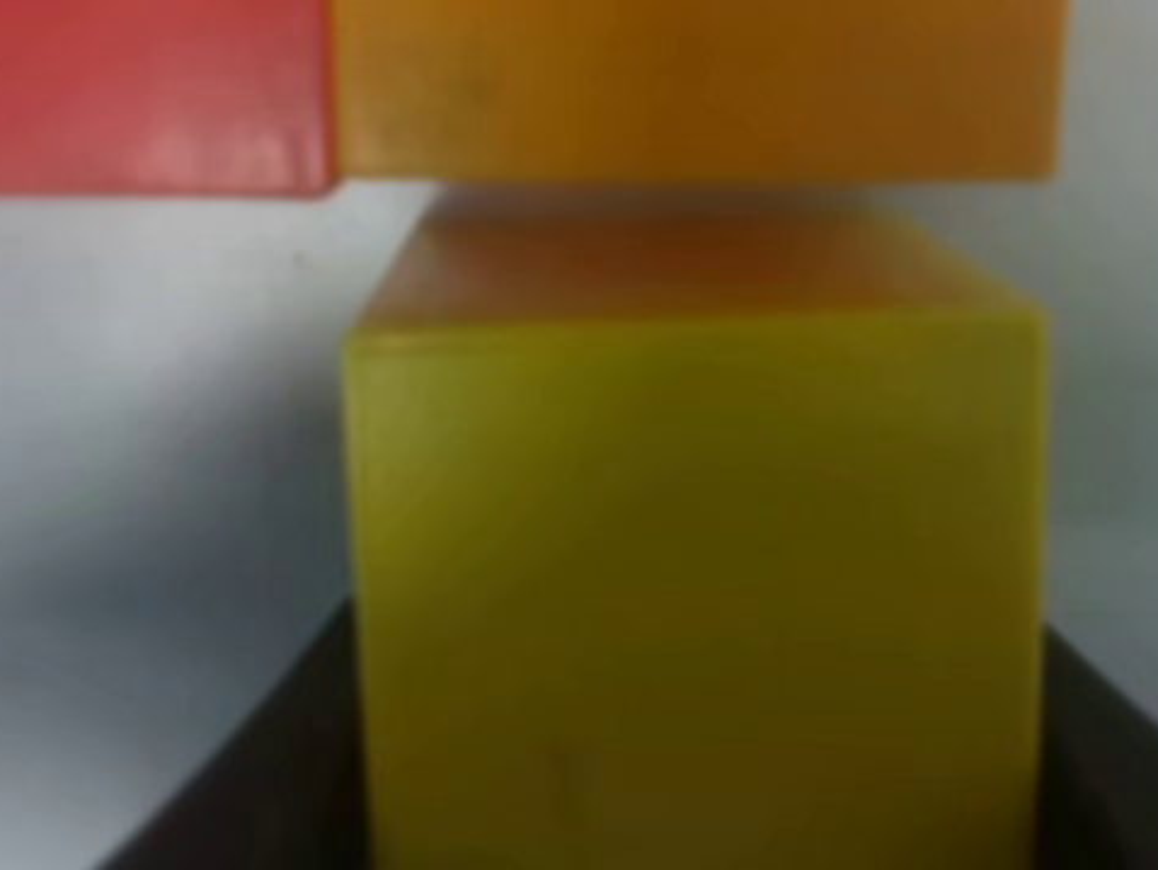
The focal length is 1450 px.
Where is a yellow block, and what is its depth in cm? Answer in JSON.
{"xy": [696, 476], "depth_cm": 8.2}
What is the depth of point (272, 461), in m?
0.12
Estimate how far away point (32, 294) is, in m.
0.11
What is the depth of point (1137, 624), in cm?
12.2
